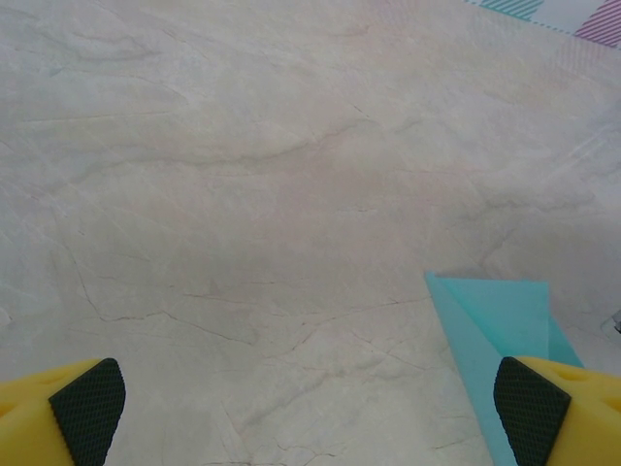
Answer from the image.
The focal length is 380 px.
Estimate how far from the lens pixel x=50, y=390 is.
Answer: About 7.4 cm.
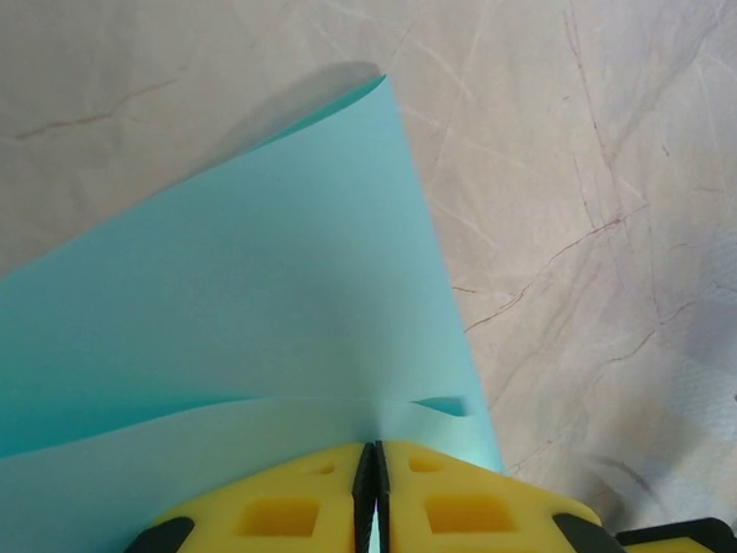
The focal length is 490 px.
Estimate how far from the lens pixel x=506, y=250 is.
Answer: About 9.8 cm.
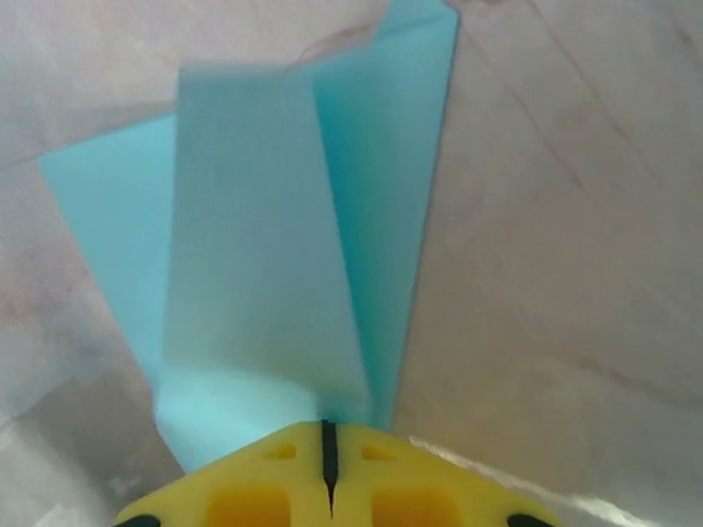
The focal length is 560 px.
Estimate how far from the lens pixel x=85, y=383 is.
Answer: About 15.4 cm.
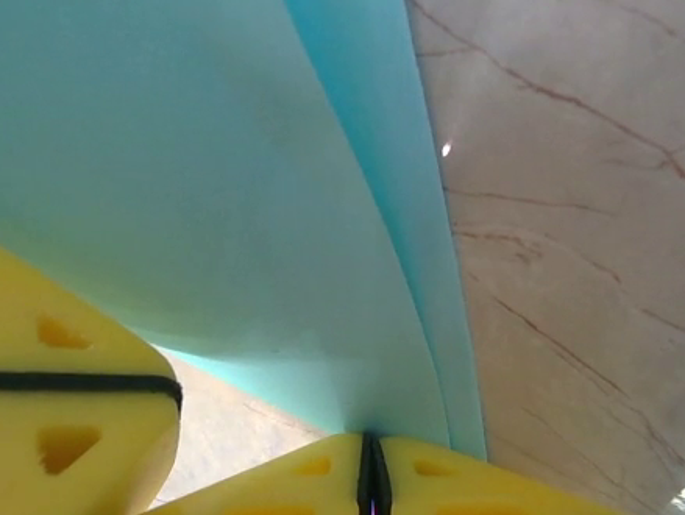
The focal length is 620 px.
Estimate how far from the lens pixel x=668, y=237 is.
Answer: About 5.6 cm.
